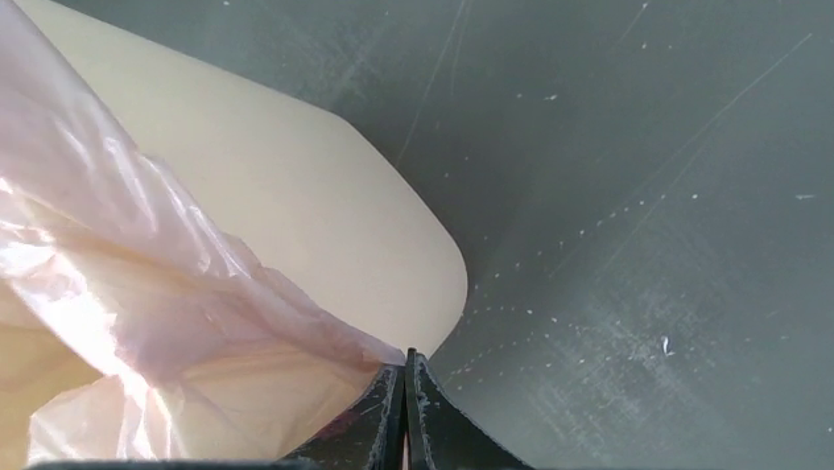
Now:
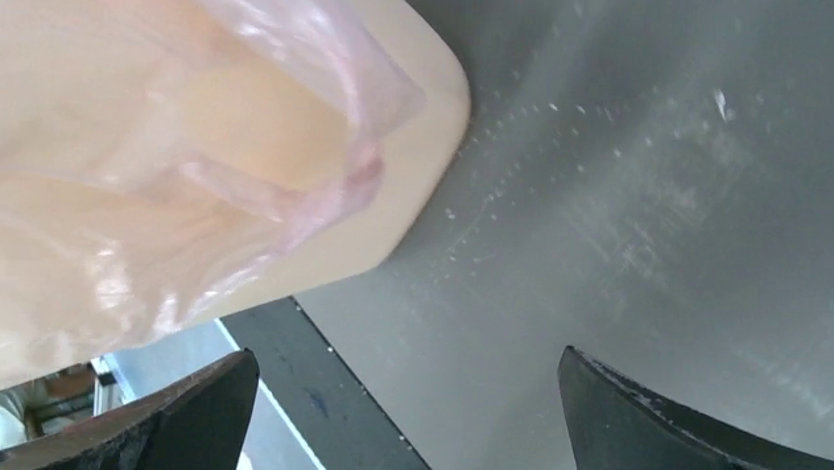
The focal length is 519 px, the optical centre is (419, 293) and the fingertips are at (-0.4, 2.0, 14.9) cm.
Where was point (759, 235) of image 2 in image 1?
[681, 439]
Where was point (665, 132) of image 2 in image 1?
[622, 355]
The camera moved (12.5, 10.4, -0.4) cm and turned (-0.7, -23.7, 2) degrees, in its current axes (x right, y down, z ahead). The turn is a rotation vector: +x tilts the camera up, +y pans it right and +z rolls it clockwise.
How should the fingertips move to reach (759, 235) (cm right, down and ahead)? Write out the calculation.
Same point in image 1: (681, 439)
Lens distortion: small
With the camera's turn undone = (681, 439) rotated by (0.7, 23.7, -2) degrees = (1054, 472)
Disparity in x = 1054 − 759 = 295 px
Pixels from centre = 1054 − 419 = 635 px
Depth = (focal length × move right − pixels from centre × move ahead) ÷ disparity = (519 × 12.5 − 635 × (-0.4)) ÷ 295 = (6487.5 − (-254)) ÷ 295 = 6741.5 ÷ 295 = 22.9 cm
Right of the camera ≈ 15.2 cm
Down from the camera ≈ -2.6 cm
Offset = (right, down, depth) − fingertips = (15.2, -2.6, 22.9) − (-0.4, 2.0, 14.9) = (15.6, -4.6, 8.0) cm
If I closed now, would that point be between the fingertips? no
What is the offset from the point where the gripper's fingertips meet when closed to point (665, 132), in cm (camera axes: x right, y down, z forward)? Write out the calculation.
Same point in image 1: (622, 355)
Lens distortion: small
With the camera's turn undone = (622, 355) rotated by (0.7, 23.7, -2) degrees = (941, 353)
Disparity in x = 941 − 665 = 276 px
Pixels from centre = 941 − 419 = 522 px
Depth = (focal length × move right − pixels from centre × move ahead) ÷ disparity = (519 × 12.5 − 522 × (-0.4)) ÷ 276 = (6487.5 − (-208.8)) ÷ 276 = 6696.3 ÷ 276 = 24.3 cm
Right of the camera ≈ 11.7 cm
Down from the camera ≈ -7.6 cm
Offset = (right, down, depth) − fingertips = (11.7, -7.6, 24.3) − (-0.4, 2.0, 14.9) = (12.1, -9.6, 9.4) cm
If I closed now, would that point be between the fingertips? no
